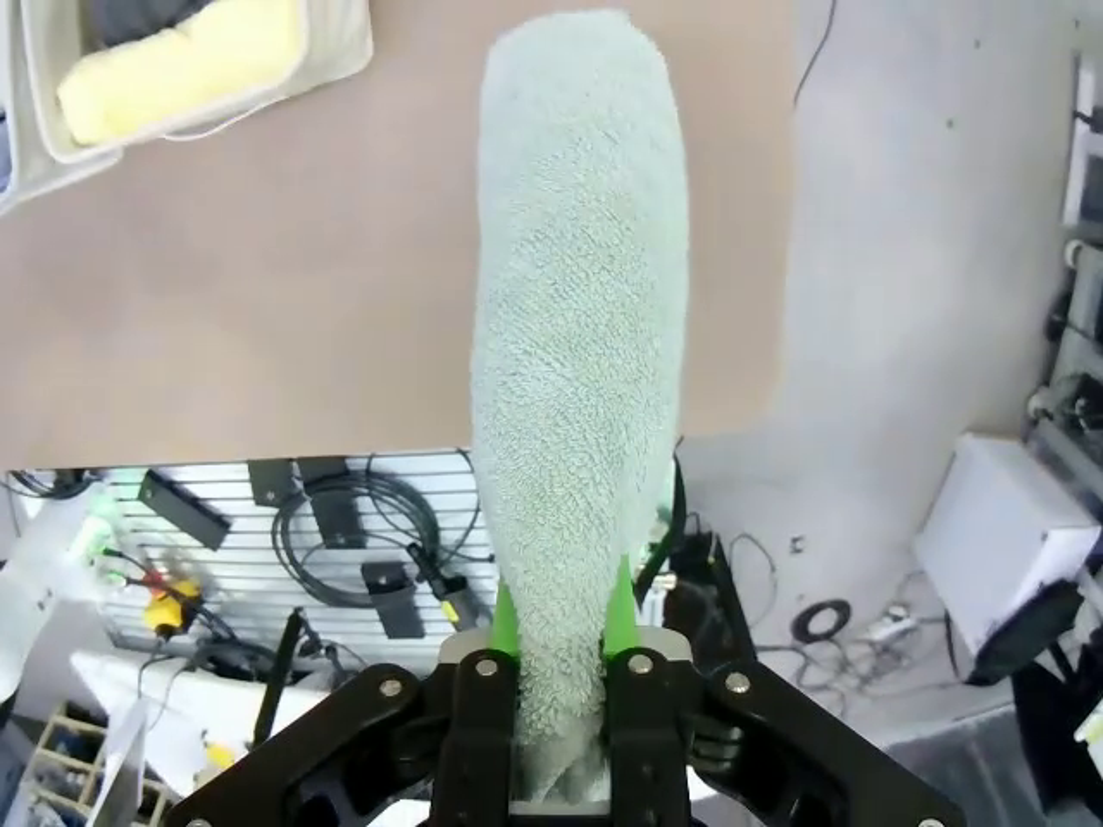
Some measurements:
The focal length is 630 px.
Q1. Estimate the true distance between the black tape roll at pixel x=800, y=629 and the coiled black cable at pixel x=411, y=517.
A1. 178.4 cm

